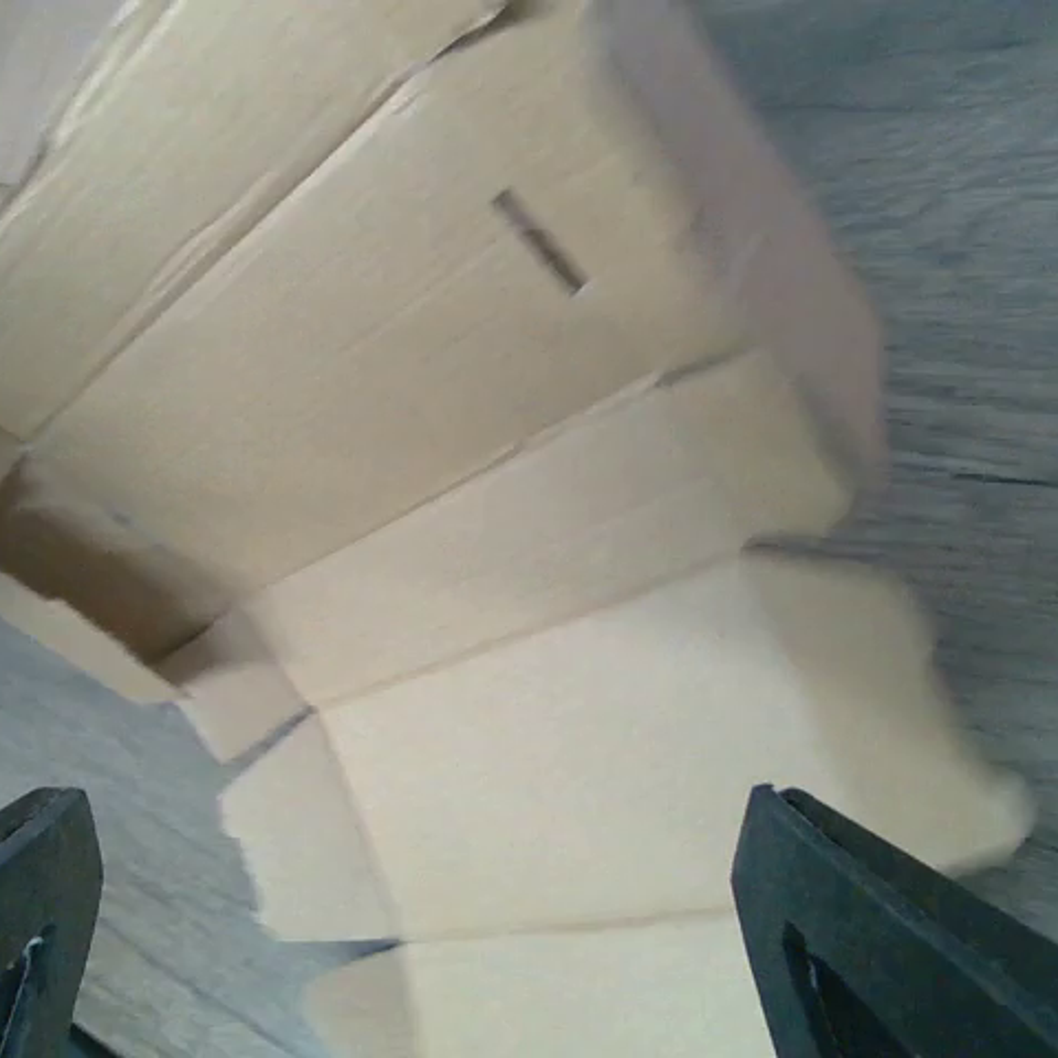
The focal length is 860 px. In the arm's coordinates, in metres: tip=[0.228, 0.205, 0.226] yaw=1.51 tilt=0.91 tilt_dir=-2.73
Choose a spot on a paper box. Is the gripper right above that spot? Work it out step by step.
Paper box: at (430, 441)
Spot straight below the gripper: (759, 837)
Error right in the picture: about -0.057 m
Error up in the picture: about 0.105 m
Picture right, in the arm's axes = (cos(yaw), sin(yaw)) = (cos(1.51), sin(1.51)) = (0.061, 0.998)
Picture up, in the arm's axes = (-sin(yaw), cos(yaw)) = (-0.998, 0.061)
Move = error right * picture right + error up * picture up = -0.057 * (0.061, 0.998) + 0.105 * (-0.998, 0.061) = (-0.108, -0.050) m
Target = tip + move = (0.228, 0.205) + (-0.108, -0.050) = (0.120, 0.155) m
Distance to move = sqrt((-0.108)^2 + (-0.050)^2) = 0.119 m
Lined up (within 0.02 m)? 0.119 >= 0.02, so no
